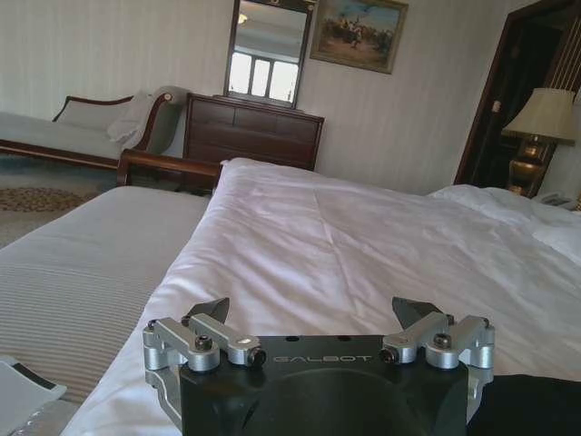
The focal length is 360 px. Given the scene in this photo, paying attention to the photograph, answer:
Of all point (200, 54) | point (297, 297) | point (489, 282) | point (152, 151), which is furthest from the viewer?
point (200, 54)

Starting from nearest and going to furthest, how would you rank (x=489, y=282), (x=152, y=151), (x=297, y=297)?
(x=297, y=297) → (x=489, y=282) → (x=152, y=151)

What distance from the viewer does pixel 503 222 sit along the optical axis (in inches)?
54.44

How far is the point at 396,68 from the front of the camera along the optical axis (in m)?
3.39

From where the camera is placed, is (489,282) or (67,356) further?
(489,282)

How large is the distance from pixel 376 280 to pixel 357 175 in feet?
10.26

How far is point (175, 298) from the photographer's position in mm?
502

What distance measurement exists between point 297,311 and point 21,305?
54.9 centimetres

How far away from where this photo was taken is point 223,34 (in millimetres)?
3215

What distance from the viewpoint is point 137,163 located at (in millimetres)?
1633

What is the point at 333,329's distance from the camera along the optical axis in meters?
0.48

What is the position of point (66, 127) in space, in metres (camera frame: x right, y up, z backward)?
(-1.865, 0.792, -2.934)

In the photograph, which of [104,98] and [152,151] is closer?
[152,151]

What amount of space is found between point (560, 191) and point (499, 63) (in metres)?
1.58

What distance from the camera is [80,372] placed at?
1.796ft

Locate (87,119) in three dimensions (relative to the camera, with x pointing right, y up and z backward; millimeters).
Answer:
(-1848, 938, -3206)

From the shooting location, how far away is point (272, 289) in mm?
571

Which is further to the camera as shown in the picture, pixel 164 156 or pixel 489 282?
pixel 164 156

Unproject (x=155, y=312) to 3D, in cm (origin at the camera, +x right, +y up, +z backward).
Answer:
(-18.3, -11.8, -47.7)

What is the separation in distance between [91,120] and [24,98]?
2.311ft

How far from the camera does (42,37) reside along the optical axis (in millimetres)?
3134

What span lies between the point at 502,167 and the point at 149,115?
326.6cm

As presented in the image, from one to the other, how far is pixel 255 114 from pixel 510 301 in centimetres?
262.0
